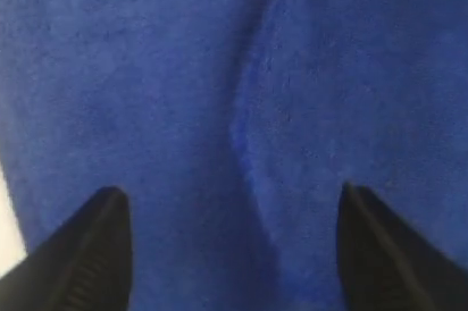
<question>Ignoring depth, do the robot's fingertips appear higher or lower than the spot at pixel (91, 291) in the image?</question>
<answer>Higher.</answer>
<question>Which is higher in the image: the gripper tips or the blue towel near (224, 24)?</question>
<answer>The blue towel near (224, 24).</answer>
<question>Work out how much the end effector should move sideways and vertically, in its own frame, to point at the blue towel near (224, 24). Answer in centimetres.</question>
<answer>0.2 cm left, then 3.2 cm up.</answer>
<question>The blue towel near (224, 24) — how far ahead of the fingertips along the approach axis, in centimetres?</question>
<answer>4.9 cm.</answer>
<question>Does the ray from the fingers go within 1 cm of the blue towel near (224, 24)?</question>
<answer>No.</answer>
